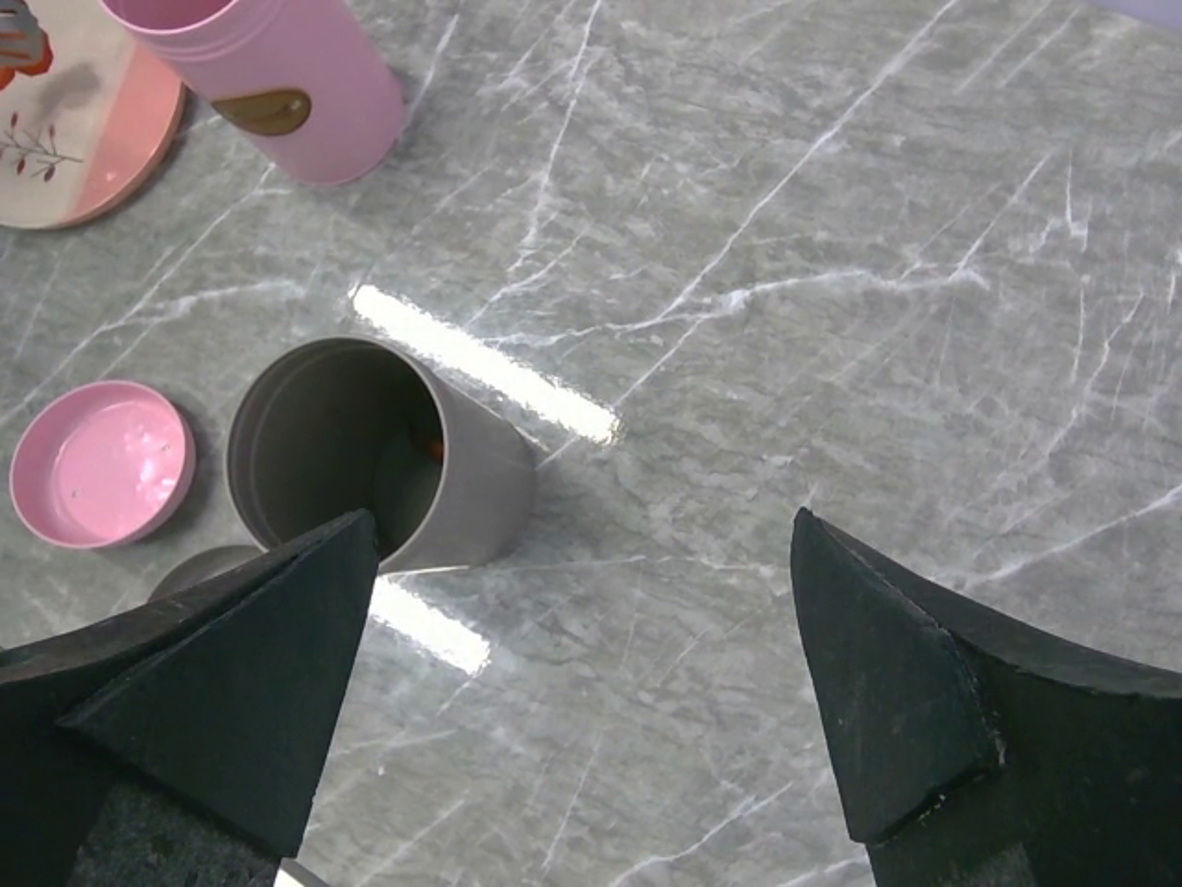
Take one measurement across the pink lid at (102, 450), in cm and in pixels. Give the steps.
Real span ≈ 11.0 cm
Opposite edges: (102, 383), (102, 547)
Span in the image = 547 − 383 = 164 px
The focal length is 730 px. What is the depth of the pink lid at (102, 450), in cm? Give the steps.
Depth = focal length × real span / span in the image = 730 × 11.0 / 164 = 49.0 cm
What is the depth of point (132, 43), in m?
0.539
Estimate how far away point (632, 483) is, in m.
0.446
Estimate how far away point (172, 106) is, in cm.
51.9
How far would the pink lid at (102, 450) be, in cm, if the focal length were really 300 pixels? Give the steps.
Depth = focal length × real span / span in the image = 300 × 11.0 / 164 = 20.1 cm
